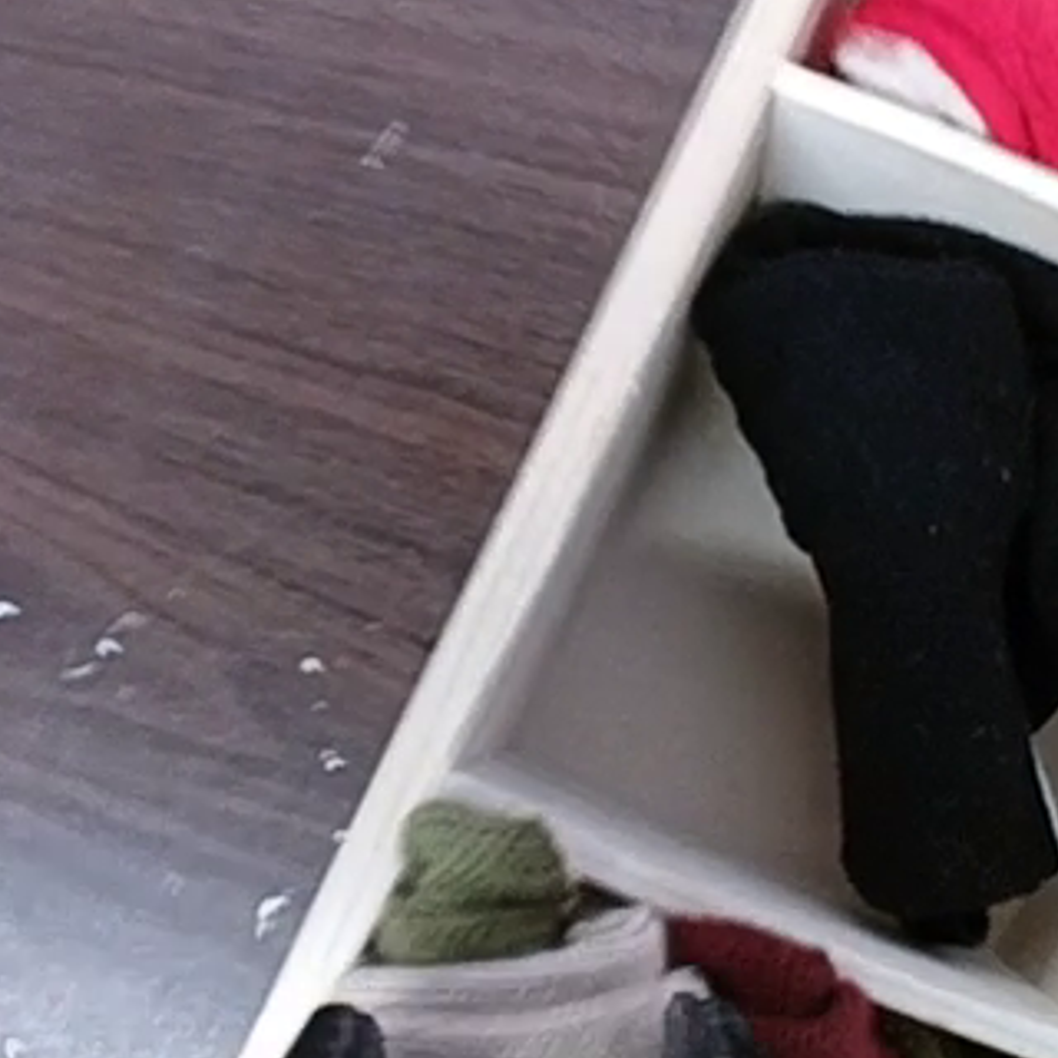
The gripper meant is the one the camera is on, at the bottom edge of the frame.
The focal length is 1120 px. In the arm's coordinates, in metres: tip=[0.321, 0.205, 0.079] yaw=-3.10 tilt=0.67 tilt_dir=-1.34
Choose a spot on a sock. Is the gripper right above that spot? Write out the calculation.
Sock: pixel (814, 1023)
Where the gripper would land: (522, 1054)
Gap right in the picture ≈ 0.027 m
Gap up in the picture ≈ 0.001 m
Picture right, in the arm's axes = (cos(yaw), sin(yaw)) = (cos(-3.10), sin(-3.10)) = (-0.999, -0.042)
Picture up, in the arm's axes = (-sin(yaw), cos(yaw)) = (0.042, -0.999)
Move = gap right × picture right + gap up × picture up = 0.027 × (-0.999, -0.042) + 0.001 × (0.042, -0.999) = (-0.027, -0.002) m
Target = tip + move = (0.321, 0.205) + (-0.027, -0.002) = (0.294, 0.203) m
Length of the move = √((-0.027)² + (-0.002)²) = 0.027 m
Lined up (within 0.02 m)? 0.027 ≥ 0.02, so no
